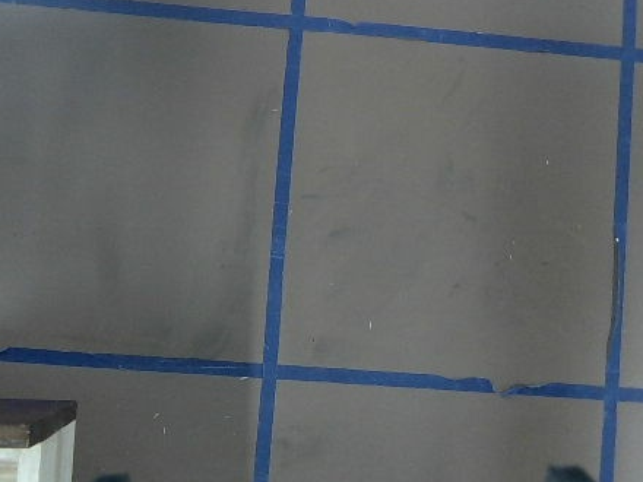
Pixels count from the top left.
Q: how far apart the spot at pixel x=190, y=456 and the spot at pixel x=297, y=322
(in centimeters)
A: approximately 11.3 cm
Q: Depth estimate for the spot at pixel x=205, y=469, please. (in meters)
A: approximately 0.447 m
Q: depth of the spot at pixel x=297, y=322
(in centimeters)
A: approximately 45.8 cm
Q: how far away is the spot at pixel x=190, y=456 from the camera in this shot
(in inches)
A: approximately 17.6 in
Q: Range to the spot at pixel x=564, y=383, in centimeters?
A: approximately 47.9 cm
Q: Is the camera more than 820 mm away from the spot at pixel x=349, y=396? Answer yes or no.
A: no
